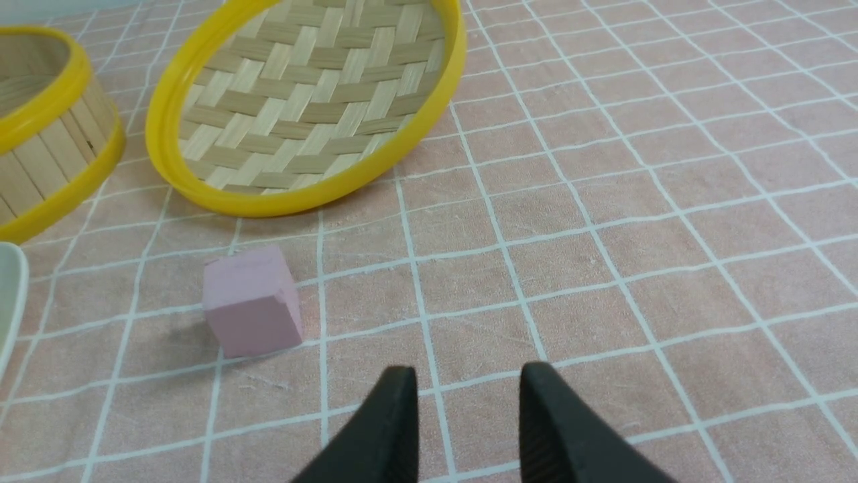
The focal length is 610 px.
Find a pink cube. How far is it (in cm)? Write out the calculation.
Position in the image: (249, 284)
Edges: (238, 254), (264, 353)
Size in the image = √((264 - 238)² + (353 - 254)²) = 102 px
Actual size ≈ 4.7 cm
Distance = focal length × actual size / size in the image = 610 × 4.7 / 102 = 28.1 cm
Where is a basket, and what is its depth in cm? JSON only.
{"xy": [61, 125], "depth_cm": 37.7}
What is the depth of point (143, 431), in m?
0.26
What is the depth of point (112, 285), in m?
0.33
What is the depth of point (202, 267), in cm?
33.4
